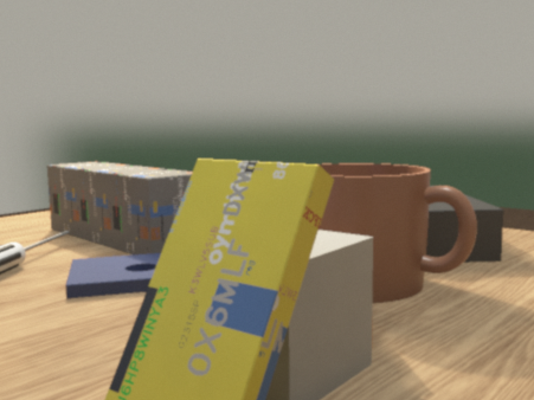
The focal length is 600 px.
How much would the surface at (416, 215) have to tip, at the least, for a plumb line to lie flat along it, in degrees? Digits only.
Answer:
2
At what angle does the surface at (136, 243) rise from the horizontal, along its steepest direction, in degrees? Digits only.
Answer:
90
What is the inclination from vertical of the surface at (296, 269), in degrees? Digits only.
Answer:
0
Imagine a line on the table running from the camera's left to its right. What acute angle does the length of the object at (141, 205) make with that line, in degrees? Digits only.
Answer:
48
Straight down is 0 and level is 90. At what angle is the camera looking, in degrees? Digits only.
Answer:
82
